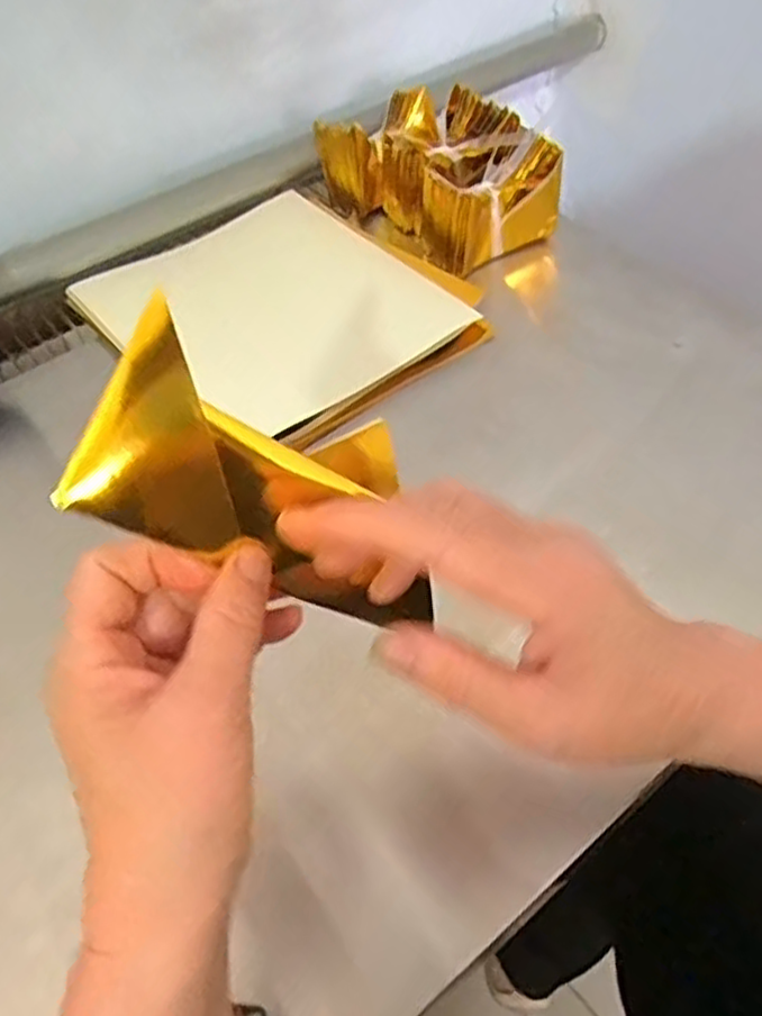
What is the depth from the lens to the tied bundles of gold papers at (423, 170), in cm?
65.4
